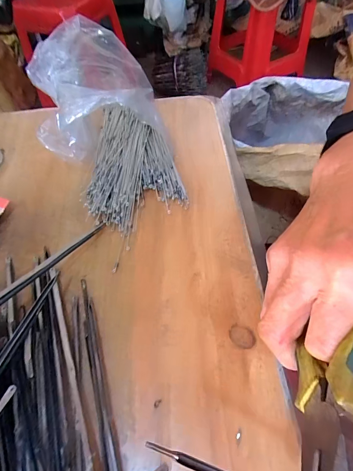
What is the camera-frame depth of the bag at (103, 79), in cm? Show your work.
Edges: (61, 23), (89, 154)
Actual size across the line of sight: about 15.4 cm
Size in the image = sqrt((89 - 61)^2 + (154 - 23)^2) = 134 px
Focal length: about 280 px
Depth = focal length * actual size / size in the image = 280 * 15.4 / 134 = 32.2 cm
